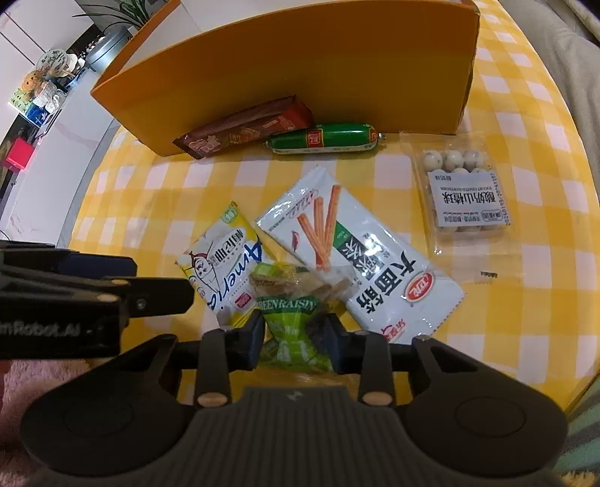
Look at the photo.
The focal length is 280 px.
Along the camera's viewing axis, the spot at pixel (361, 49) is 5.2 inches out.
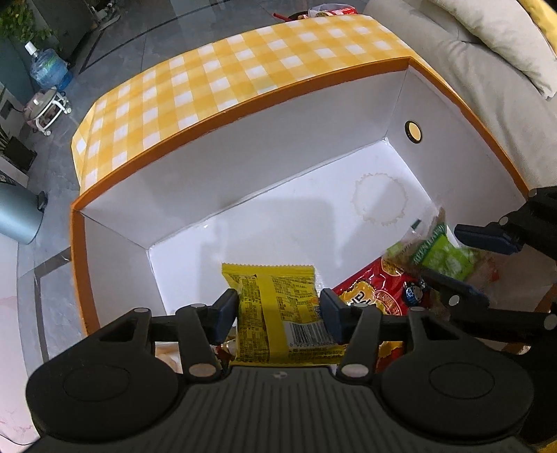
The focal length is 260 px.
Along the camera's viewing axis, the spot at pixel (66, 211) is 31.6 inches out.
